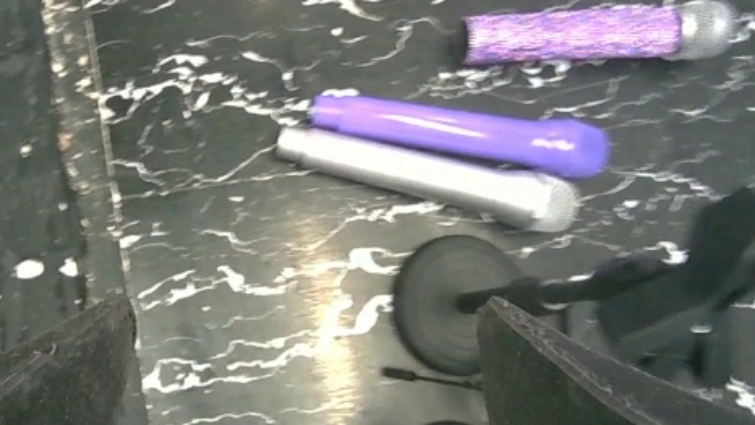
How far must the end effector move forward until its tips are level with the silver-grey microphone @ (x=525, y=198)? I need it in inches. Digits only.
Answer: 10
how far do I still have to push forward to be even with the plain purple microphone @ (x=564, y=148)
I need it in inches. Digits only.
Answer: 11
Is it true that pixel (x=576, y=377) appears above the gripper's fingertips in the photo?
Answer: No.
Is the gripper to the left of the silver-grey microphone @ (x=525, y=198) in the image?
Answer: Yes.
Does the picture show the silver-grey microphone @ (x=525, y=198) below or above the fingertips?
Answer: Above.
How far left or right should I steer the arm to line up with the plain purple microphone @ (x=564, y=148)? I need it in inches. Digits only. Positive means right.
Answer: 8
